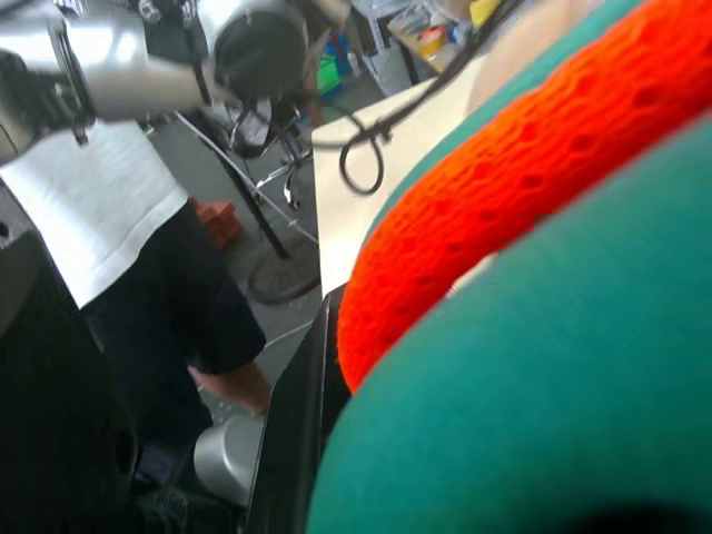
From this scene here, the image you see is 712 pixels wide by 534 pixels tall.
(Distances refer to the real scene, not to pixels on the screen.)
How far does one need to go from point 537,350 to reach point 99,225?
651mm

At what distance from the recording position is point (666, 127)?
56 mm

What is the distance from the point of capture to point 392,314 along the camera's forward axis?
0.232 ft

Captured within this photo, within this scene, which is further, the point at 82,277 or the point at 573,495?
the point at 82,277

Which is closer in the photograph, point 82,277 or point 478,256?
point 478,256

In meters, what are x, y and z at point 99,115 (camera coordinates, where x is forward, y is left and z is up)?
(0.281, 0.162, 0.098)

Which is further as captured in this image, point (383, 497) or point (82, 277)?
point (82, 277)

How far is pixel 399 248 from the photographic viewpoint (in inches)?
2.61

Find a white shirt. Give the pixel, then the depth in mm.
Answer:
(110, 210), 602 mm

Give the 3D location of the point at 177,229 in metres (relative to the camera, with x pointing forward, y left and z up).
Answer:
(0.709, 0.279, 0.059)

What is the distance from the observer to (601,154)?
58mm

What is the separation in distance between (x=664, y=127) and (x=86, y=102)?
309mm

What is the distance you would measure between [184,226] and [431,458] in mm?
725

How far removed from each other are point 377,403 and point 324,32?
0.262m

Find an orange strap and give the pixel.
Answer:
(524,189)

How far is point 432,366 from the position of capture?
0.062m

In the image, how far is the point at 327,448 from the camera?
7.2 cm

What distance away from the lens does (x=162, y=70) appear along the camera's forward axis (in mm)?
269

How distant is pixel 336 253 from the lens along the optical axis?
44.5 centimetres
